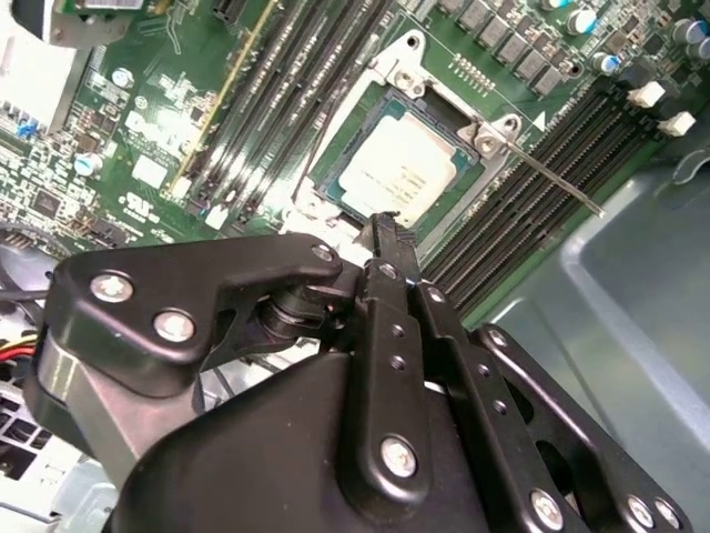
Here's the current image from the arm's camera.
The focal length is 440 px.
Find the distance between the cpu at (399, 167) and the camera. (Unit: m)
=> 0.195 meters
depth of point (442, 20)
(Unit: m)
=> 0.174 meters
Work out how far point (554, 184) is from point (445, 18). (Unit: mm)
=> 89 millimeters
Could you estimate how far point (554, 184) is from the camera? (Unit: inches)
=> 8.0 inches
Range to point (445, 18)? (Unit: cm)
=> 17.3 centimeters
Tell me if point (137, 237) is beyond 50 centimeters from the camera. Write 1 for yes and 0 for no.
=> 0
